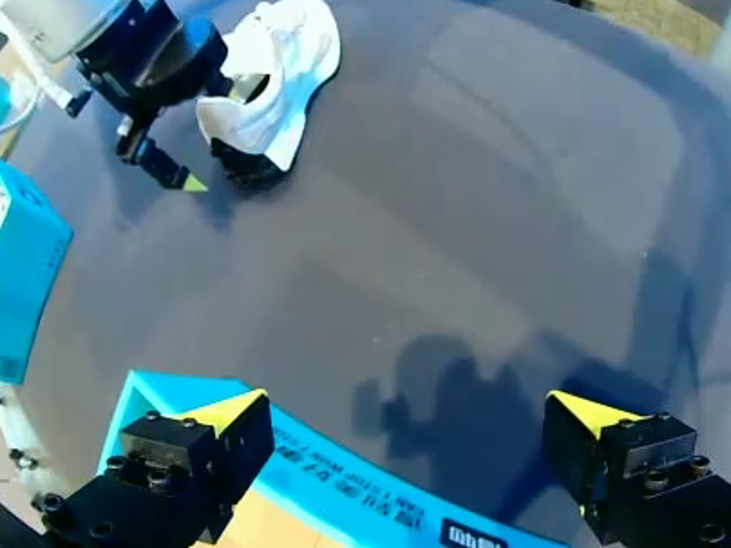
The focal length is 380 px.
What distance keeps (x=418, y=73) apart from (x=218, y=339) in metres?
0.38

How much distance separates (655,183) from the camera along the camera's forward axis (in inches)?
12.31

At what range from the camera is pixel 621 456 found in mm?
56

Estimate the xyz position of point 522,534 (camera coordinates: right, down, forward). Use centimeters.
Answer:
(12.4, 22.5, 25.1)

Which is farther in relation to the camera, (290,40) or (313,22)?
(313,22)

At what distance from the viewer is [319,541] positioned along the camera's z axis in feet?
0.97

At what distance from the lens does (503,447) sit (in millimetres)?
288

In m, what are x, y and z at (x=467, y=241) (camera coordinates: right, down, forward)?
(0.094, -0.030, 0.345)

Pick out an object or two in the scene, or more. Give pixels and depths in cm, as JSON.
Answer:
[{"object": "sneaker", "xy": [277, 62], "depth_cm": 35.9}]

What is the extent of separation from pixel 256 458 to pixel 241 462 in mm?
11

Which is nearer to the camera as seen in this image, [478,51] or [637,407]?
[637,407]

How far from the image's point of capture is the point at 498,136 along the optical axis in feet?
1.21

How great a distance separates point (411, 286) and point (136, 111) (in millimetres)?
283

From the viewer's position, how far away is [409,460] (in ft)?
1.00

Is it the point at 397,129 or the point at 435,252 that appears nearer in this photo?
the point at 435,252

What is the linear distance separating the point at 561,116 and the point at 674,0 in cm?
220.2

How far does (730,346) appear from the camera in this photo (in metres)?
0.25

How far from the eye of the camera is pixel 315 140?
0.42 m
